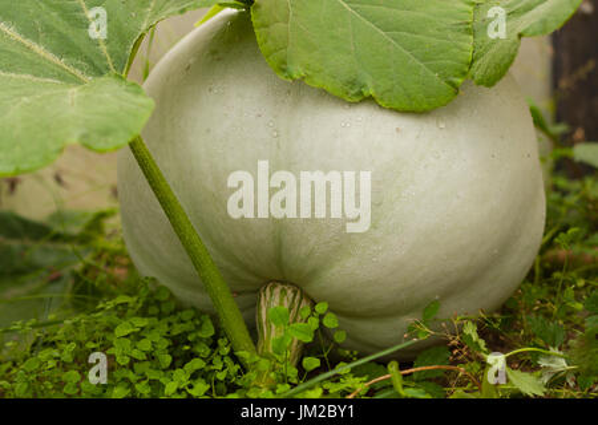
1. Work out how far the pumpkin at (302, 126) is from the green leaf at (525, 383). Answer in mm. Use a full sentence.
The vector from the pumpkin at (302, 126) to the green leaf at (525, 383) has a length of 284 mm.
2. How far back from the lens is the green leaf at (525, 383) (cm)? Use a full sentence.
From where the picture was taken, the green leaf at (525, 383) is about 81.9 cm away.
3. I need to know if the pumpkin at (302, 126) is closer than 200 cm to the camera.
yes
